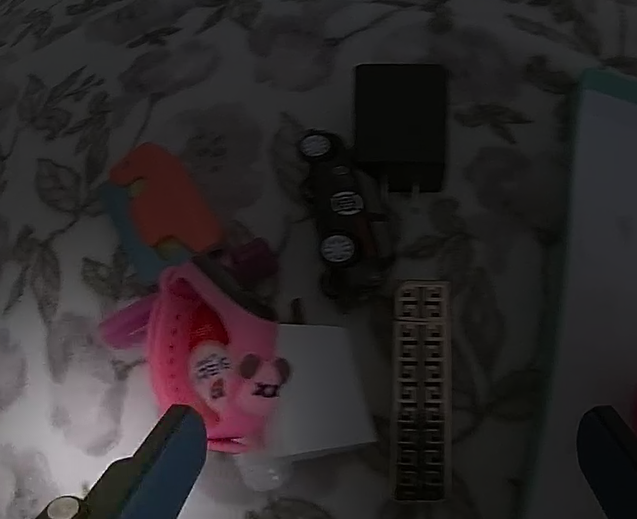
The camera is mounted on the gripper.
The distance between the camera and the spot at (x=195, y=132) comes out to 234 mm.
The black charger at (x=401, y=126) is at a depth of 185 mm.
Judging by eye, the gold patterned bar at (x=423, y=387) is 156 mm from the camera.
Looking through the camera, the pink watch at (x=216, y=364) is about 166 mm away.
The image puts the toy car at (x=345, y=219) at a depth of 167 mm.
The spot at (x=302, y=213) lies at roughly 205 mm from the camera.
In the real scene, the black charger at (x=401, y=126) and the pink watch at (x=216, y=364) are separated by 117 mm, point to point.
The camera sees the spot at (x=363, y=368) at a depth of 177 mm.
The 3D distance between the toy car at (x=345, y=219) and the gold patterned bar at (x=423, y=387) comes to 65 mm.
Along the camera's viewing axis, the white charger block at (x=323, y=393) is 147 mm out.
